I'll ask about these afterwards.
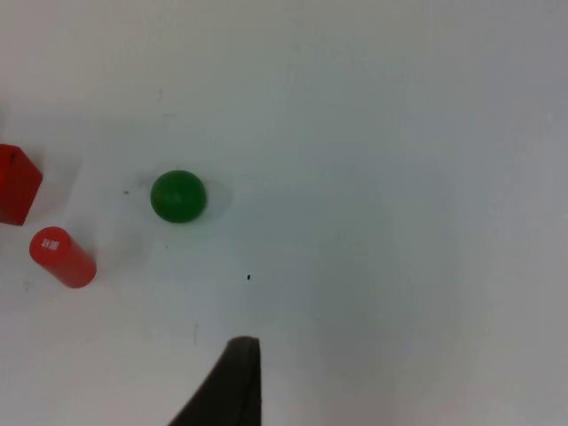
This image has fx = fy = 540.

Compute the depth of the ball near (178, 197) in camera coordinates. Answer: 43 cm
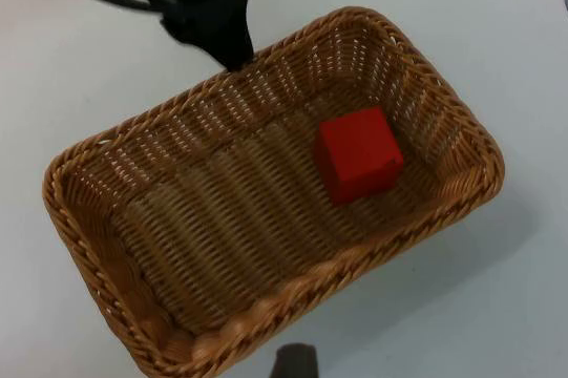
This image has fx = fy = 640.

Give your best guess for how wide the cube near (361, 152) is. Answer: 6 cm
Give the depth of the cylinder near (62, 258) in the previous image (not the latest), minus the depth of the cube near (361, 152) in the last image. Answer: -8 cm
